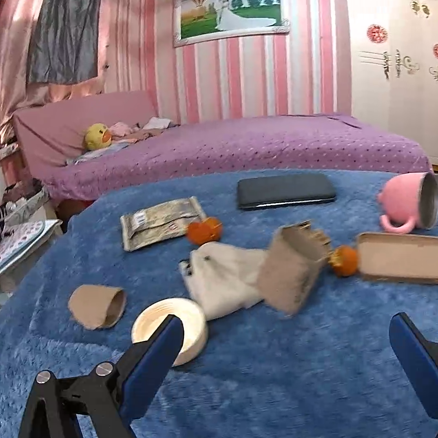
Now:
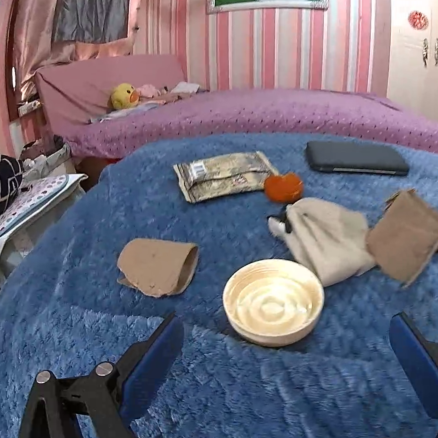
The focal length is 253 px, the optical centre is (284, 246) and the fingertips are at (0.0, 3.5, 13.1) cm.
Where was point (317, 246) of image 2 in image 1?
[206, 286]
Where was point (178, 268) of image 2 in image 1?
[105, 308]
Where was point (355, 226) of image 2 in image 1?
[253, 263]
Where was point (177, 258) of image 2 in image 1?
[106, 300]
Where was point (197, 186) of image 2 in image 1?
[137, 235]
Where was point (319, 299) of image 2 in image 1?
[200, 330]
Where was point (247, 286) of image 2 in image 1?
[154, 321]
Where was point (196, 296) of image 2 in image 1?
[123, 328]
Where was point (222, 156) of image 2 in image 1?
[161, 204]
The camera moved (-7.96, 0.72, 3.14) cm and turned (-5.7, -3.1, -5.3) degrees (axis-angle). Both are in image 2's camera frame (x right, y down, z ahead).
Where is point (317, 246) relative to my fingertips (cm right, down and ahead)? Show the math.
Same point in image 1: (206, 286)
Lens distortion: small
Without the rotation = (206, 286) rotated by (5.7, 3.1, 5.3) degrees = (219, 254)
Parallax in x = 219 - 317 = -98 px
Pixels from centre = 219 - 284 = -65 px
Depth = (focal length * move right - pixels from centre * move ahead) / parallax = (253 * (-7.96) - (-65) * 3.14) / (-98) = (-2013.88 - (-204.1)) / (-98) = -1809.78 / (-98) = 18.5 cm
Right of the camera = (x - centre x) * depth / focal length = (317 - 284) * 18.5 / 253 = 2.4 cm
Down from the camera = (y - centre y) * depth / focal length = (246 - 246) * 18.5 / 253 = 0.0 cm
Offset = (right, down, depth) - fingertips = (2.4, 0.0, 18.5) - (0.0, 3.5, 13.1) = (2.4, -3.5, 5.4) cm
Would the fingertips close on that exact spot? no
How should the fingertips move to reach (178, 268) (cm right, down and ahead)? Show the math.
Same point in image 1: (105, 308)
Lens distortion: too large to triangulate
Estimated depth ~ 15.5 cm
Right of the camera ~ -7.0 cm
Down from the camera ~ 1.4 cm
Offset = (right, down, depth) - fingertips = (-7.0, 1.4, 15.5) - (0.0, 3.5, 13.1) = (-7.0, -2.1, 2.4) cm
Would the fingertips close on that exact spot? no
